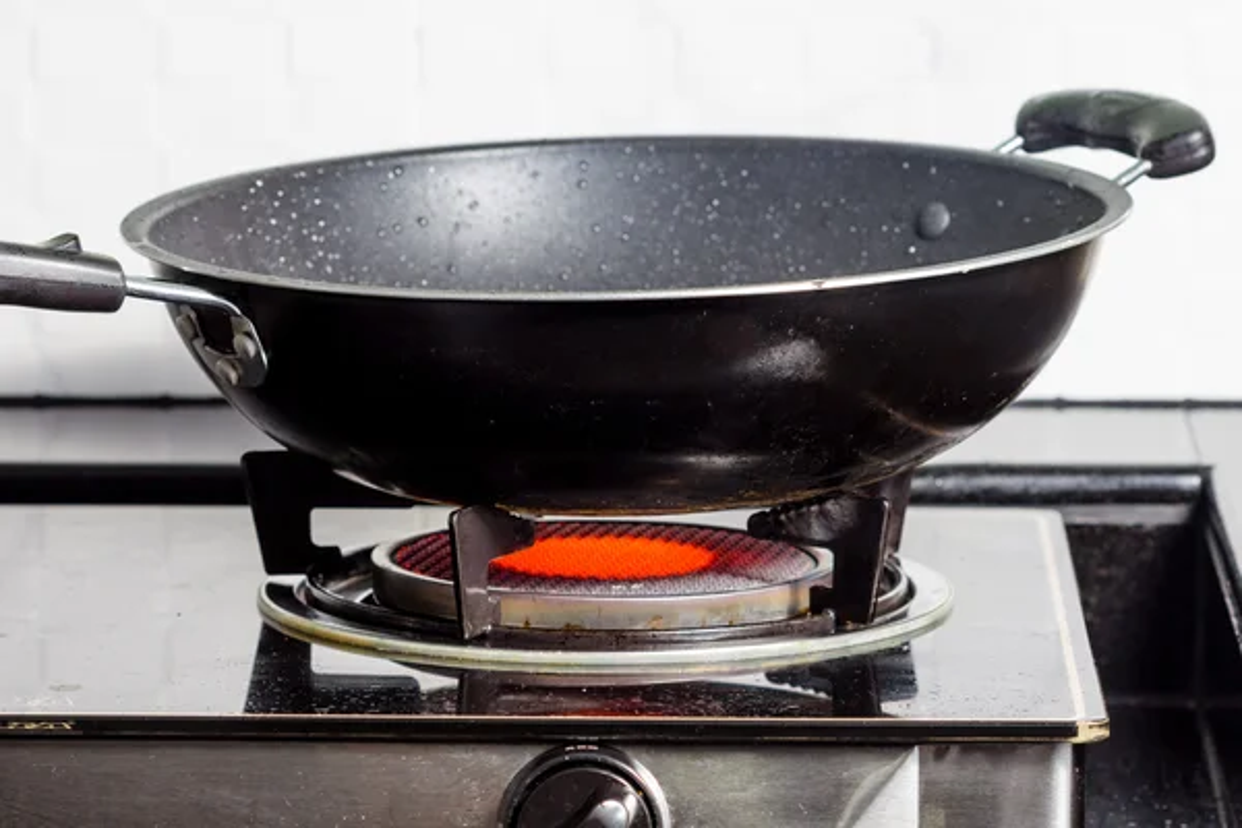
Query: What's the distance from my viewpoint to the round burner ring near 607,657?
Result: 100.1 centimeters
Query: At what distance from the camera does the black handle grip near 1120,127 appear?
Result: 111.0 centimeters
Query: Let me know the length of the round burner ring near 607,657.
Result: 20.8 centimeters
